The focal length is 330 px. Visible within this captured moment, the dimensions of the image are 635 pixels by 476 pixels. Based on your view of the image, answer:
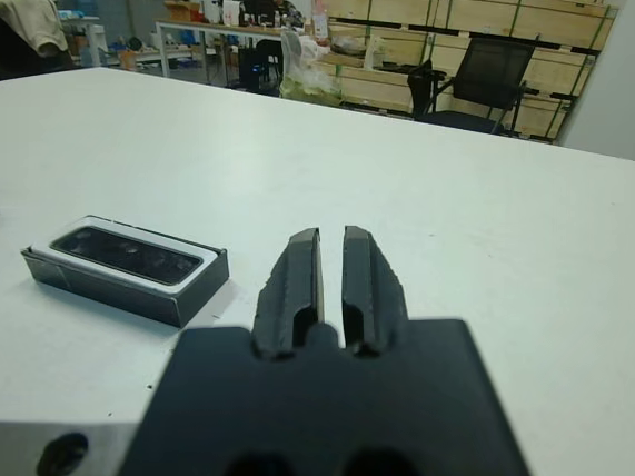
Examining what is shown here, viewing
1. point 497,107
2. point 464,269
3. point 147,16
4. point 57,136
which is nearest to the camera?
point 464,269

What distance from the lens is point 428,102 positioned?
7.198ft

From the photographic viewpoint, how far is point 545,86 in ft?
7.276

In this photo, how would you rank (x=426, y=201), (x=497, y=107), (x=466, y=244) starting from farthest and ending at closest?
(x=497, y=107), (x=426, y=201), (x=466, y=244)

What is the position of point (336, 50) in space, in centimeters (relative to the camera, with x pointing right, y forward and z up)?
(15.7, 275.5, 153.5)

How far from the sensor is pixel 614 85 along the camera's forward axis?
1.926 meters

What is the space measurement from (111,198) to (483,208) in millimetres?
352

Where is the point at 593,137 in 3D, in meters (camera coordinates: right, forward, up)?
(1.785, 2.063, 0.653)

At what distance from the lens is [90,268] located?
7.31 inches

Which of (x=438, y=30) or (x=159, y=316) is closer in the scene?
(x=159, y=316)

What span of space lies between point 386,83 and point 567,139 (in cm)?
131.8

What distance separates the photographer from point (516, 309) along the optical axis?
0.685 ft

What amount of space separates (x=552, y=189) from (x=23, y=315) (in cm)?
49.7

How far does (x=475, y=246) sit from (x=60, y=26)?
223.0cm

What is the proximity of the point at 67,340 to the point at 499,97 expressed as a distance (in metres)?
2.471

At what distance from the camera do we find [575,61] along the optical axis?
6.870ft

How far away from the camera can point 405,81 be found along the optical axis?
2.472m

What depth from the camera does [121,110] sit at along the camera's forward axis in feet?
1.748

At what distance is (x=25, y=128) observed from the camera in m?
0.440

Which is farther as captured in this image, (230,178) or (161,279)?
(230,178)

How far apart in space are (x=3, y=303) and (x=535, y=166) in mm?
568

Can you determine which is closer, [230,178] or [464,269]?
[464,269]

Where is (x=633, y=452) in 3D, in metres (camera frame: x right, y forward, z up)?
(0.142, 0.134, -0.097)
